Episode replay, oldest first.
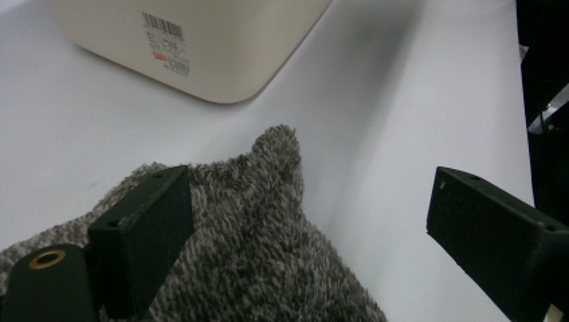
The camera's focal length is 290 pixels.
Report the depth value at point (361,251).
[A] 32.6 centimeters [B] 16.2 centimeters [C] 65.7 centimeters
B
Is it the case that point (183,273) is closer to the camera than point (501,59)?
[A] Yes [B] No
A
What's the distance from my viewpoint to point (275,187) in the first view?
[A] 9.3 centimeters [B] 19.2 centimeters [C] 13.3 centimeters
C
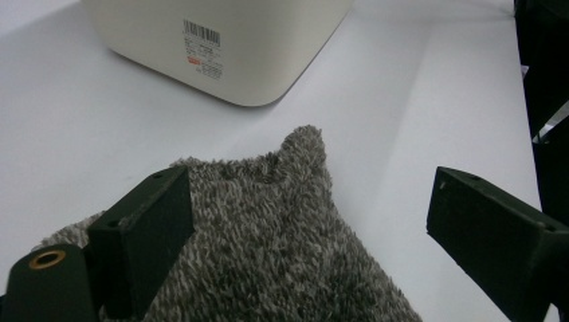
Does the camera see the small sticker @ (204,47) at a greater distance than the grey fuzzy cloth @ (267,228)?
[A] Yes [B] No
A
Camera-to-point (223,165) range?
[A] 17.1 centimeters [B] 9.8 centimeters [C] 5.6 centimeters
A
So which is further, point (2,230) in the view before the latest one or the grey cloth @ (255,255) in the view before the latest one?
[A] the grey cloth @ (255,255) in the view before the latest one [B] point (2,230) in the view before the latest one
B
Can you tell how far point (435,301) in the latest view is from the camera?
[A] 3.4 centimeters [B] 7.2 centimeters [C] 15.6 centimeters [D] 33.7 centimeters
C
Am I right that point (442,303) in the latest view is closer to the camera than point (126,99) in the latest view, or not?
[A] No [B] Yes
B
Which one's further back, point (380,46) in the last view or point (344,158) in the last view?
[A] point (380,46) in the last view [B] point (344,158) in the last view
A
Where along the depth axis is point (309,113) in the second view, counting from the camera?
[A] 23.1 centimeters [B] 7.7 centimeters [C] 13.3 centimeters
A
